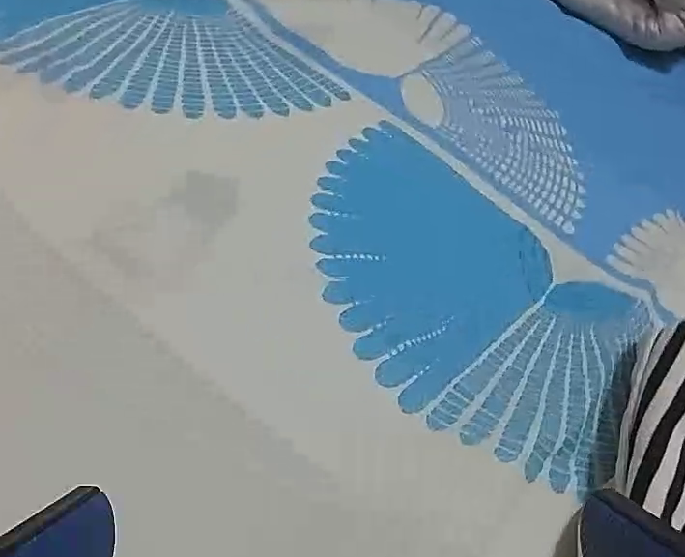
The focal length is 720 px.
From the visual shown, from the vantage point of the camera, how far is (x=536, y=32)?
0.599m

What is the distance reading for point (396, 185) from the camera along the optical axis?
0.385 m

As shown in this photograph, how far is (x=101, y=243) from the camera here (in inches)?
11.77

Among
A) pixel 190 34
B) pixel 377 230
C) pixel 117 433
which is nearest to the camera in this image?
pixel 117 433

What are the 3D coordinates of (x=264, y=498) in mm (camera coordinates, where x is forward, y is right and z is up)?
(247, -28, -78)

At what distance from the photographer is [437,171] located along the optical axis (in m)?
0.406

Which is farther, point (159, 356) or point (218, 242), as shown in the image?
point (218, 242)

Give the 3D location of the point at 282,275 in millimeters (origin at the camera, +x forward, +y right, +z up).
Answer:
(319, -27, 2)

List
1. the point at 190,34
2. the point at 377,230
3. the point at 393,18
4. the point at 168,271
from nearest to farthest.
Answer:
the point at 168,271
the point at 377,230
the point at 190,34
the point at 393,18

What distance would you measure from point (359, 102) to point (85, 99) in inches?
6.39

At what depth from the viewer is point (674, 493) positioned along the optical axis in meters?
0.268

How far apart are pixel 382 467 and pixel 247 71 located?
0.253 m

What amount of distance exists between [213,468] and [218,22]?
0.996 ft

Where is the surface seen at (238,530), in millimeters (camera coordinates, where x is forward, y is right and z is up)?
(236, -36, -86)

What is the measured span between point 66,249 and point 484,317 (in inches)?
7.64

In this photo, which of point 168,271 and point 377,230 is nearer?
point 168,271

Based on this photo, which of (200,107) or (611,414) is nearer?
(611,414)

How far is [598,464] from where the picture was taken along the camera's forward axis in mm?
301

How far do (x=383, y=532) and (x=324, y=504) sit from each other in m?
0.024

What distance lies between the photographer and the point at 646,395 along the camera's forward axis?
0.300 metres

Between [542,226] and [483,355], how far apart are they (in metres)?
0.117

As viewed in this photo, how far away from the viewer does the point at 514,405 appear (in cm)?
31.0

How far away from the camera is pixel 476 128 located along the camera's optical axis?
1.487 ft
